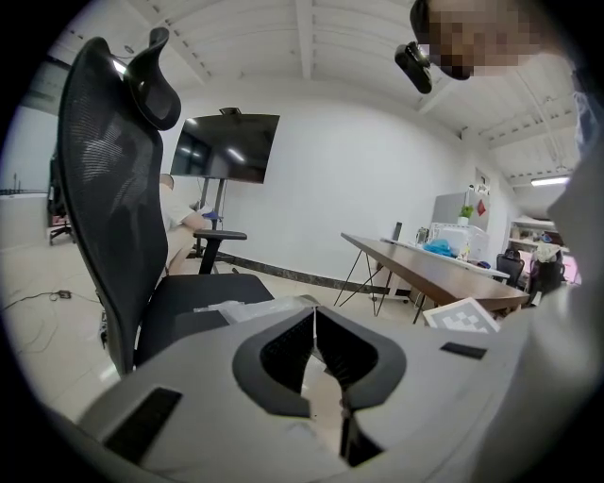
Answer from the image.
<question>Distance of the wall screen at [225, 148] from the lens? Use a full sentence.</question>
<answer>In this image, the depth of the wall screen at [225, 148] is roughly 1.09 meters.</answer>
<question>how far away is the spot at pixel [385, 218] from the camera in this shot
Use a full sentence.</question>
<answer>Looking through the camera, the spot at pixel [385, 218] is about 1.53 meters away.</answer>
